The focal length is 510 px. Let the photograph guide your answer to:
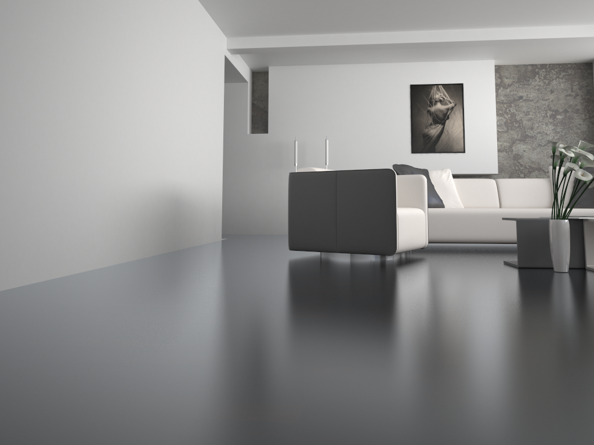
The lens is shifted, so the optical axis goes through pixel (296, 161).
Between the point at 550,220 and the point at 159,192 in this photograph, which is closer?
the point at 550,220

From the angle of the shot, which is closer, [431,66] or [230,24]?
[230,24]

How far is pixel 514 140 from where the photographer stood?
743cm

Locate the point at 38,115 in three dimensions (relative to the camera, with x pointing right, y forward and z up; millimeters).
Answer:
(-1304, 2577, 234)

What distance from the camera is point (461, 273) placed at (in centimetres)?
296

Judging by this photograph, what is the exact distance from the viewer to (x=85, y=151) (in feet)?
9.92

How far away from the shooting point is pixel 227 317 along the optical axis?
1.74m

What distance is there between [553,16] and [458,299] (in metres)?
4.68

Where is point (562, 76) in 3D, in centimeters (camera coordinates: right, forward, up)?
(386, 743, 123)

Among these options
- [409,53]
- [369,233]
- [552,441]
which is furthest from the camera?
[409,53]

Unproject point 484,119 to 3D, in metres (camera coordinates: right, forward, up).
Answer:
(2.66, 7.23, 0.60)

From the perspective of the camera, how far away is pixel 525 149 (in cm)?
739

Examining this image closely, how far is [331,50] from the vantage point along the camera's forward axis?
252 inches

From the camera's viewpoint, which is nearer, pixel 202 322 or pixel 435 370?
pixel 435 370

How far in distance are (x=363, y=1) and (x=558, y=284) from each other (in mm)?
3584

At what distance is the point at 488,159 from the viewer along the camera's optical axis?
7168 mm

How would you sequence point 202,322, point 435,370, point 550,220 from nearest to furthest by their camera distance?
1. point 435,370
2. point 202,322
3. point 550,220

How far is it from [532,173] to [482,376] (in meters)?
6.89

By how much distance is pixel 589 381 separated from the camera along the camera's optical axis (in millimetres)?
1106

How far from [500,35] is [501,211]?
2.36m

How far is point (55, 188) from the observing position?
2718mm

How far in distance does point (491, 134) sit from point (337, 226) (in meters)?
4.28

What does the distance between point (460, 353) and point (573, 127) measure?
23.2 feet
